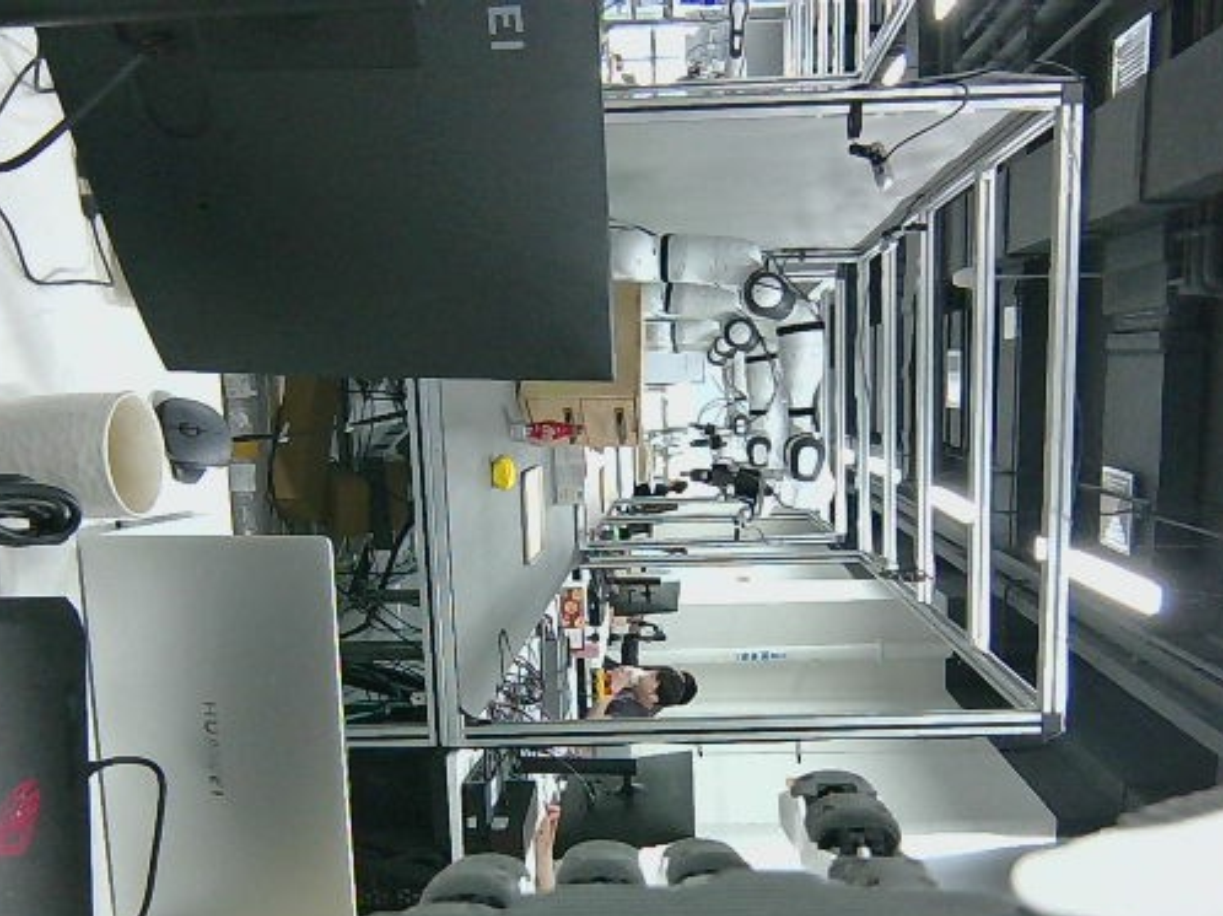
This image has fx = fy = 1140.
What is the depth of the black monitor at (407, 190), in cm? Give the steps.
Actual size ≈ 33.4 cm
Edges: (87, 190), (605, 190)
Size in the image = 605 − 87 = 518 px
Distance from the camera = focal length × actual size ÷ size in the image = 1140 × 33.4 ÷ 518 = 73.5 cm
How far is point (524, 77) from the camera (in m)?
0.639
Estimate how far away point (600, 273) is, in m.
0.739
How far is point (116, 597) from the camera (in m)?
0.840
